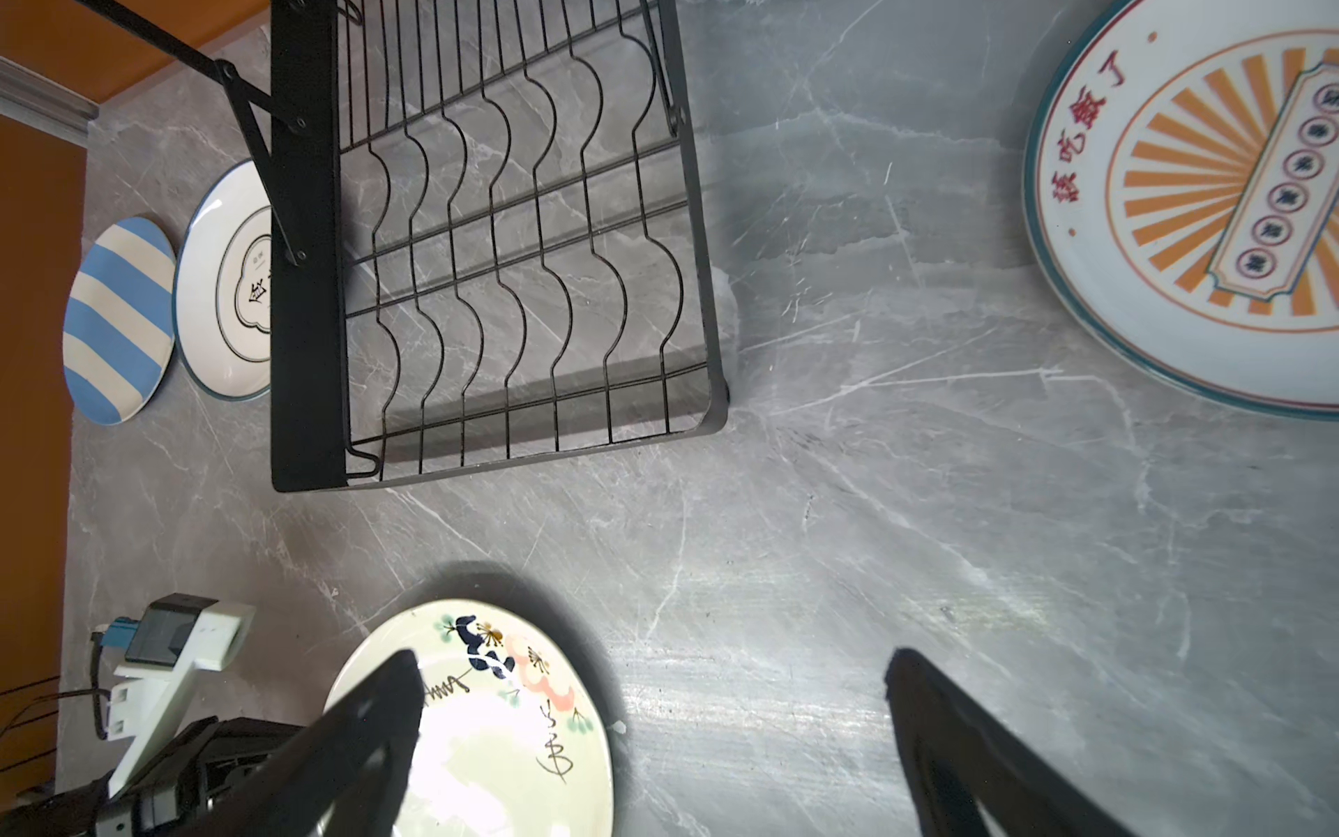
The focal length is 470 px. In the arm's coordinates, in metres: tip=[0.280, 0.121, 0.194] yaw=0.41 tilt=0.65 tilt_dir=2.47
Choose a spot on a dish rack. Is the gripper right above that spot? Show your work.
Dish rack: pixel (495, 306)
Spot straight below the gripper: (767, 537)
Error right in the image ≈ -0.190 m
Error up in the image ≈ 0.143 m
Image right, in the arm's axes = (cos(yaw), sin(yaw)) = (cos(0.41), sin(0.41)) = (0.917, 0.399)
Image up, in the arm's axes = (-sin(yaw), cos(yaw)) = (-0.399, 0.917)
Move = error right * image right + error up * image up = -0.190 * (0.917, 0.399) + 0.143 * (-0.399, 0.917) = (-0.231, 0.055) m
New position = tip + move = (0.280, 0.121) + (-0.231, 0.055) = (0.049, 0.176) m
Distance to move = sqrt((-0.231)^2 + 0.055^2) = 0.237 m
Lined up (within 0.02 m)? 0.237 >= 0.02, so no
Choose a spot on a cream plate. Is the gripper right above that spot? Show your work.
Cream plate: pixel (509, 771)
Spot straight below the gripper: (767, 537)
Error right in the image ≈ -0.171 m
Error up in the image ≈ -0.152 m
Image right, in the arm's axes = (cos(yaw), sin(yaw)) = (cos(0.41), sin(0.41)) = (0.917, 0.399)
Image up, in the arm's axes = (-sin(yaw), cos(yaw)) = (-0.399, 0.917)
Move = error right * image right + error up * image up = -0.171 * (0.917, 0.399) + (-0.152) * (-0.399, 0.917) = (-0.096, -0.208) m
New position = tip + move = (0.280, 0.121) + (-0.096, -0.208) = (0.184, -0.087) m
Distance to move = sqrt((-0.096)^2 + (-0.208)^2) = 0.229 m
Lined up (within 0.02 m)? 0.229 >= 0.02, so no
